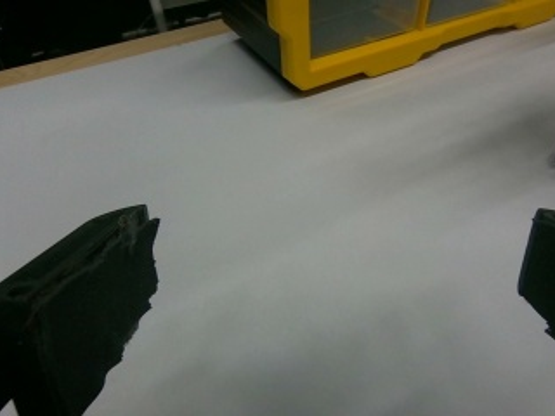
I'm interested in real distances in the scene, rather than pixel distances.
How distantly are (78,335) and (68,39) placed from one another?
52.37 inches

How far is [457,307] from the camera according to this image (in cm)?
17.6

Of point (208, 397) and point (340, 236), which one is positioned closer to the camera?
point (208, 397)

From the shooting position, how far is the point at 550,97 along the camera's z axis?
11.33 inches

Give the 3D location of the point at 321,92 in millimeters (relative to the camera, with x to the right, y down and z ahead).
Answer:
(38, -97, 316)

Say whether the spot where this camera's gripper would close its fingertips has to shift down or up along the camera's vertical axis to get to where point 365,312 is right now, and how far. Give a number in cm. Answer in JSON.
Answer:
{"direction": "down", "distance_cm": 4.3}

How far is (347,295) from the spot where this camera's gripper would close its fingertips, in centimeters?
8.4

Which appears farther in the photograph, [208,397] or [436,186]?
[436,186]

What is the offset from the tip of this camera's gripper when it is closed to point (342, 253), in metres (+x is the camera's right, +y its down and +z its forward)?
(0.019, 0.017, 0.091)

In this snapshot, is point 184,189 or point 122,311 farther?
point 184,189

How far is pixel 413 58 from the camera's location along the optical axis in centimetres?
33.2

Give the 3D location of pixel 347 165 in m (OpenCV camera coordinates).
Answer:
(0.048, -0.029, 0.252)

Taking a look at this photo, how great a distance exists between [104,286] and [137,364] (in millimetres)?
120

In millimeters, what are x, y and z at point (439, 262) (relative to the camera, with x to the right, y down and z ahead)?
(86, 29, 194)

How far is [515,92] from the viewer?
29.6cm

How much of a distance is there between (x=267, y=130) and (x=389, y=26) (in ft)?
0.473

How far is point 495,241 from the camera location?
0.199m

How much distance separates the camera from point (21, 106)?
0.336 meters

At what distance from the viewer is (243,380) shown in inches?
6.45

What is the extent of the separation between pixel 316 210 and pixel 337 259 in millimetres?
37

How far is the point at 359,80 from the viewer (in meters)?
0.326

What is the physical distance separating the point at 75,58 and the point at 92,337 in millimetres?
452

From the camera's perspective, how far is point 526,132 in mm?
260

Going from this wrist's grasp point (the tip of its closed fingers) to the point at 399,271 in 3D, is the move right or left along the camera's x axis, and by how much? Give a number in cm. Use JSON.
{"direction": "right", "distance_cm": 4.7}

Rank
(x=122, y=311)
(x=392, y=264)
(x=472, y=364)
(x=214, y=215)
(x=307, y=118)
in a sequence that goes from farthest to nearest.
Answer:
1. (x=307, y=118)
2. (x=214, y=215)
3. (x=392, y=264)
4. (x=472, y=364)
5. (x=122, y=311)

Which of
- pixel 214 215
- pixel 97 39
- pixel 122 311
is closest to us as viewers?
pixel 122 311

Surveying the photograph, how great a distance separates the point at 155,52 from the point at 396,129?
260 mm
